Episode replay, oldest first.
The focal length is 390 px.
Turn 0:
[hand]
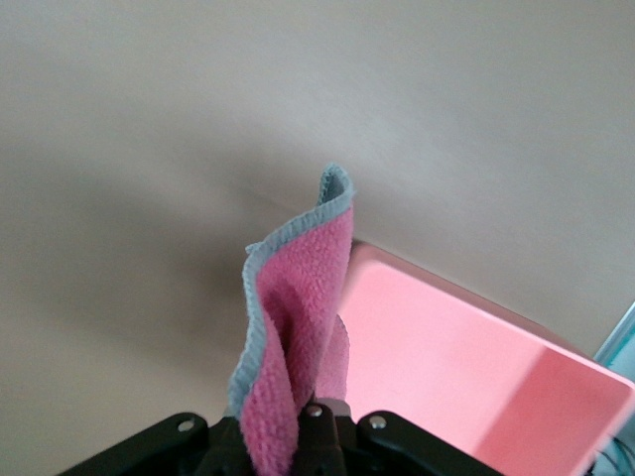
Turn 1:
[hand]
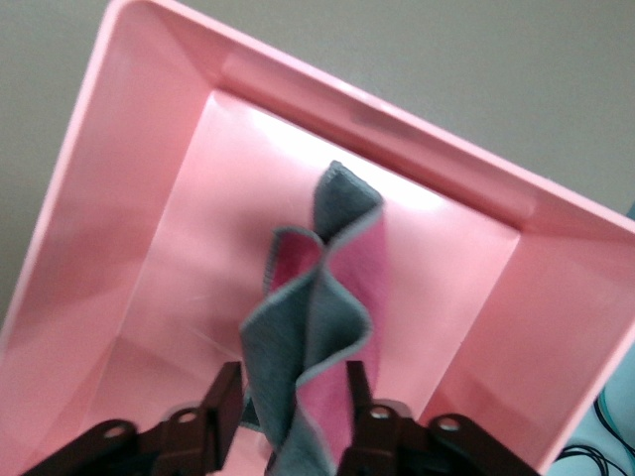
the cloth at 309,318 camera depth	0.204 meters
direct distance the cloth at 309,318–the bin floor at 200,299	0.092 meters
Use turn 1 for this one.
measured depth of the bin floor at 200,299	0.258 meters
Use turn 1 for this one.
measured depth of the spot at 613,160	0.241 meters
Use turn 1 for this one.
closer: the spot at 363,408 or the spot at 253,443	the spot at 363,408
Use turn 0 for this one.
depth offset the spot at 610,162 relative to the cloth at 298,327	0.227 meters
